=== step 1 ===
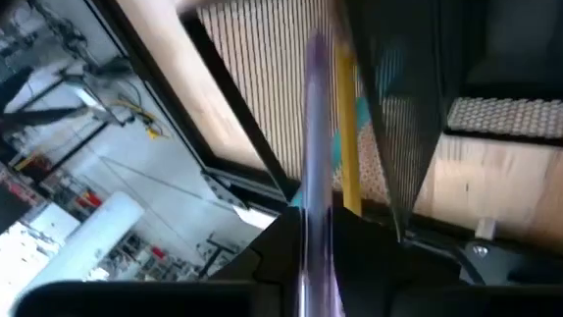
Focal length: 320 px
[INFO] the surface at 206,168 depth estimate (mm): 410
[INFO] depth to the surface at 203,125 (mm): 370
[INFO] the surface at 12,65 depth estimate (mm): 2332
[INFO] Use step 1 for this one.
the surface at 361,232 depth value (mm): 82
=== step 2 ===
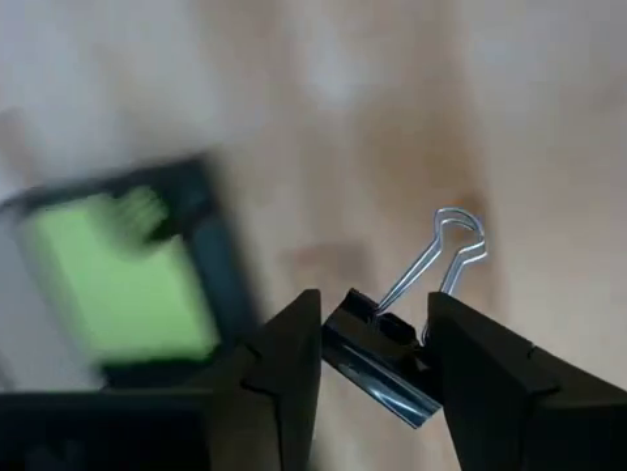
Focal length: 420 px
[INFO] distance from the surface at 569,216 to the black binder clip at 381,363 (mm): 77
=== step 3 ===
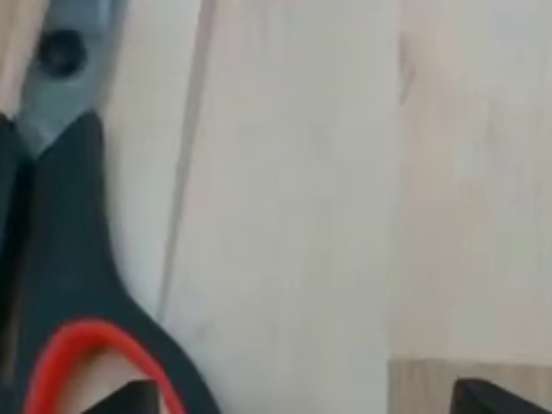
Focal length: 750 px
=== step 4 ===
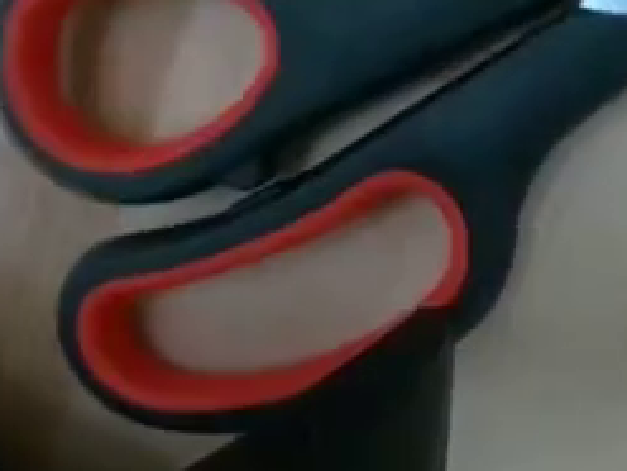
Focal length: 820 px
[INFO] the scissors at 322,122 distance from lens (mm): 115
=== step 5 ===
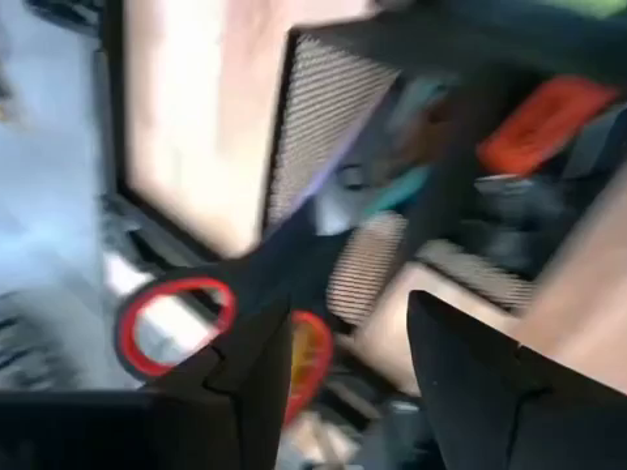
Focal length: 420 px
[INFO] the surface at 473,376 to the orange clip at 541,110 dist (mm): 139
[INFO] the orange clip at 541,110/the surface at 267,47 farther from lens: surface at 267,47
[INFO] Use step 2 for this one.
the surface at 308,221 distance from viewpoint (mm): 154
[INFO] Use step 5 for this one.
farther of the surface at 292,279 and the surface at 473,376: surface at 292,279
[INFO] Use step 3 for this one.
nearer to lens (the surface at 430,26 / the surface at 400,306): surface at 400,306
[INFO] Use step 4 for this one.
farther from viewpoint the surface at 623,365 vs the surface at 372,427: surface at 623,365
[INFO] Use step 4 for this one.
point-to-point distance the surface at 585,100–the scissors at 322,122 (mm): 37
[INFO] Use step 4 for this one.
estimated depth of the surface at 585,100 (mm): 99
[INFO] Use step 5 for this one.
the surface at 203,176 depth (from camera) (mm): 334
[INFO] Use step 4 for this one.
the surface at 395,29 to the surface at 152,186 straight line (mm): 42
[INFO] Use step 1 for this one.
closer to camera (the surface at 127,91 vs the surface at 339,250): surface at 339,250
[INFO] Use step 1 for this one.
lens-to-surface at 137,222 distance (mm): 4781
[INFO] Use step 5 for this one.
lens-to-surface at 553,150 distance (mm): 172
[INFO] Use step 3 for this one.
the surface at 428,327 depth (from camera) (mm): 134
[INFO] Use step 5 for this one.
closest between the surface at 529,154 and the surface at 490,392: surface at 490,392
